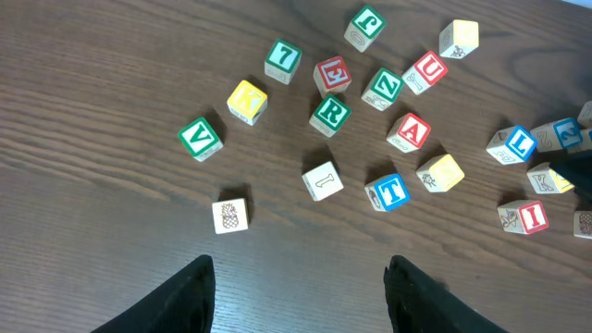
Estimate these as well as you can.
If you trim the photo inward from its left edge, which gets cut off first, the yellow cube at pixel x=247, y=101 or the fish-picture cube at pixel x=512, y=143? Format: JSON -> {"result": "the yellow cube"}
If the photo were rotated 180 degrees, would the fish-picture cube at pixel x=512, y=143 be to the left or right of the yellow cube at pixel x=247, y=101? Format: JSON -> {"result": "left"}
